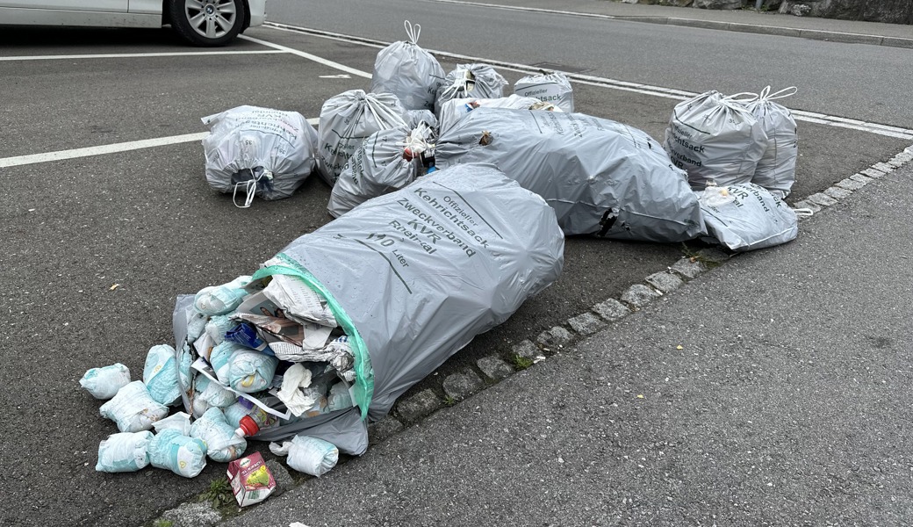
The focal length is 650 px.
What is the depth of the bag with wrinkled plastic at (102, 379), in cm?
229.9
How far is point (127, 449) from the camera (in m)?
2.04
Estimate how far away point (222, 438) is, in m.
2.13
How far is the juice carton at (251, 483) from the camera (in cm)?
200.4
